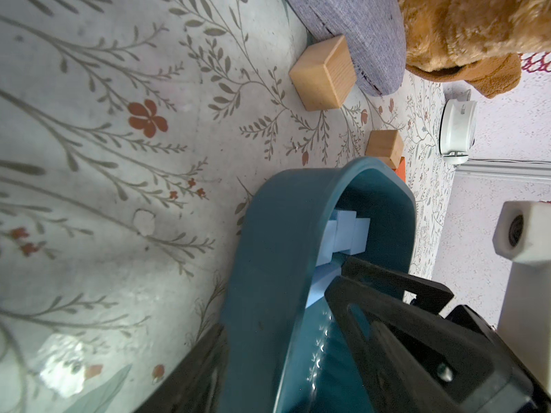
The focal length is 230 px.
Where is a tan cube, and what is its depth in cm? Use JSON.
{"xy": [322, 73], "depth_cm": 14.1}
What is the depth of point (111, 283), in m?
0.097
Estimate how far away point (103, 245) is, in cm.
9.3
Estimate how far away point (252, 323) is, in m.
0.104
